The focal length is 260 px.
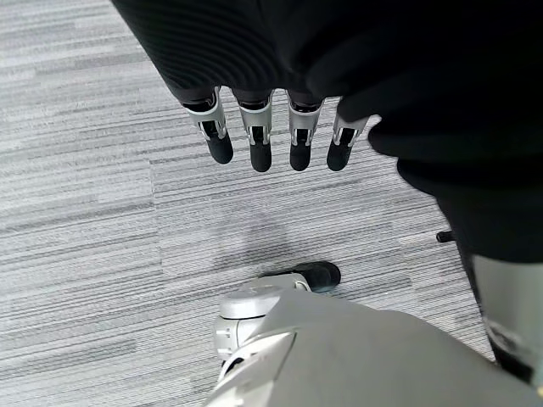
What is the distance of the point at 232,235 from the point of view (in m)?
0.57

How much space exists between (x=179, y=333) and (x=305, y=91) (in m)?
0.55

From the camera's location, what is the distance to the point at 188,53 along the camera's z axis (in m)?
0.07

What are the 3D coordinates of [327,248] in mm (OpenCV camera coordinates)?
(109, 66, 584)

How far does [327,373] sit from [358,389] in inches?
0.58

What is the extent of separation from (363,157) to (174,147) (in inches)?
17.34

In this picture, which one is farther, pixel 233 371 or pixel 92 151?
pixel 92 151

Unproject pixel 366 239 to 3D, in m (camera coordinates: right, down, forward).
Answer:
(0.199, 0.047, 0.597)

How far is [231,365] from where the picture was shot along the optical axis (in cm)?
17.9

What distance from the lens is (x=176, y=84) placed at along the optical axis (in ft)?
0.30

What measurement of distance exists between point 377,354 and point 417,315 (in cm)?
55.7

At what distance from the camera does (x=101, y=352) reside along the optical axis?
1.669 ft

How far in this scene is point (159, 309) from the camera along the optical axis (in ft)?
1.75

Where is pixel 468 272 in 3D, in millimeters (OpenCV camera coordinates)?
(56, 16, 78)

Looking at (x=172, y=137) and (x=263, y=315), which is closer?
(x=263, y=315)

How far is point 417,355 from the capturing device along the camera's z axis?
102 millimetres

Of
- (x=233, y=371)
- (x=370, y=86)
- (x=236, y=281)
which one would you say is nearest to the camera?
(x=370, y=86)

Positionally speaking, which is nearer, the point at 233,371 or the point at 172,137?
the point at 233,371

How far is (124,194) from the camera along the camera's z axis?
56.8 centimetres

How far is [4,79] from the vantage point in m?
0.59

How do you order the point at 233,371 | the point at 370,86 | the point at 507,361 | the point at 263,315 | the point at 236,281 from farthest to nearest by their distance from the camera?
the point at 236,281 > the point at 263,315 > the point at 233,371 > the point at 507,361 > the point at 370,86

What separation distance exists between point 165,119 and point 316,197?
0.39m

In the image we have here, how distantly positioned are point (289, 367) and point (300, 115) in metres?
0.13
